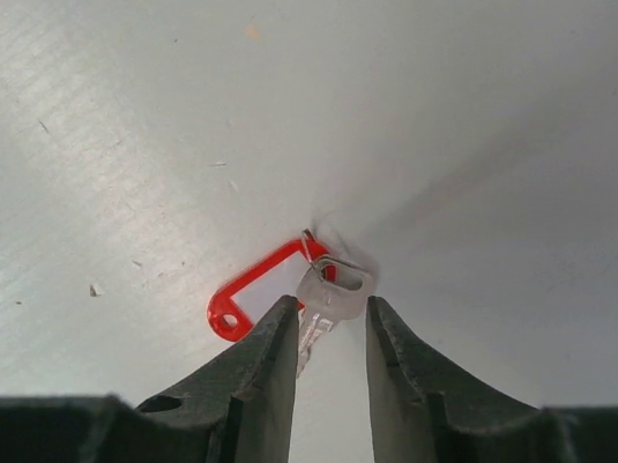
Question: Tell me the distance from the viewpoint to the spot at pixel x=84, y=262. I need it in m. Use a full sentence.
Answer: The spot at pixel x=84, y=262 has a depth from the camera of 0.17 m.

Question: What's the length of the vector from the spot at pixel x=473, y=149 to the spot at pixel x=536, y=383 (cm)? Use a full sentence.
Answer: The distance separating the spot at pixel x=473, y=149 and the spot at pixel x=536, y=383 is roughly 9 cm.

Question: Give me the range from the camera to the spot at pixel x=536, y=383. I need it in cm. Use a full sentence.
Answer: From where the picture was taken, the spot at pixel x=536, y=383 is about 18 cm away.

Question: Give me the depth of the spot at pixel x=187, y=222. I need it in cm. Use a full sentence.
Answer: From the lens, the spot at pixel x=187, y=222 is about 17 cm away.

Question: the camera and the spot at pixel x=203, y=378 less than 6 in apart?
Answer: yes

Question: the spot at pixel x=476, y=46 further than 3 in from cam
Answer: yes

